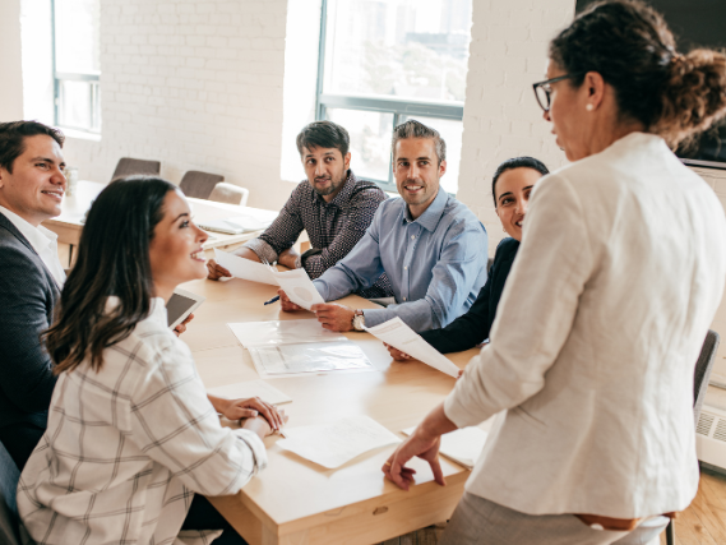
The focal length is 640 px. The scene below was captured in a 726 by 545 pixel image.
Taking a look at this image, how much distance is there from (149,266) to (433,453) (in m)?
0.61

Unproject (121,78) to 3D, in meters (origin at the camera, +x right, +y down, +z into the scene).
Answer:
(-2.14, -1.72, 5.64)

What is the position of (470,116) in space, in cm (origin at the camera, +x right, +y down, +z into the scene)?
(58, -85, 345)

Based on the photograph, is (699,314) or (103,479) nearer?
(699,314)

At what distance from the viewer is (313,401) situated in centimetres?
145

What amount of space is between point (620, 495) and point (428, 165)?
1.67m

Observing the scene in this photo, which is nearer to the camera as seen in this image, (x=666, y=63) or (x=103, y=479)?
(x=666, y=63)

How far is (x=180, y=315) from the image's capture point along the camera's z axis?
185cm

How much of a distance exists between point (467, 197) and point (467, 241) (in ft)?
4.73

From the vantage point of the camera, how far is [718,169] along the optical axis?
2.68 metres

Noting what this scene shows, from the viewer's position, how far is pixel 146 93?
551 centimetres

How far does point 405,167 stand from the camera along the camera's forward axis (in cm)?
237

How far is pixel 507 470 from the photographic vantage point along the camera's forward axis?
36.0 inches

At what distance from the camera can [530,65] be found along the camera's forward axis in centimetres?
319

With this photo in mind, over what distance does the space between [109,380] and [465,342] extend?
1058 mm

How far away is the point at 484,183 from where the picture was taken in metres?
3.46

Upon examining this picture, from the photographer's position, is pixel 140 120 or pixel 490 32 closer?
pixel 490 32

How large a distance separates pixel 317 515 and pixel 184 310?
3.29 feet

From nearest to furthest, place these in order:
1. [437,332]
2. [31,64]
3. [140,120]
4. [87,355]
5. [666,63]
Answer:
1. [666,63]
2. [87,355]
3. [437,332]
4. [140,120]
5. [31,64]

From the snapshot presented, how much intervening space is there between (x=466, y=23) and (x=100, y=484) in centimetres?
374

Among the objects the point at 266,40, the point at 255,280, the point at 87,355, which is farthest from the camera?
the point at 266,40

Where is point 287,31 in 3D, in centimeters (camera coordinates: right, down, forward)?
(-53, -170, 449)

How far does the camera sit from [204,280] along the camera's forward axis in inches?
95.5
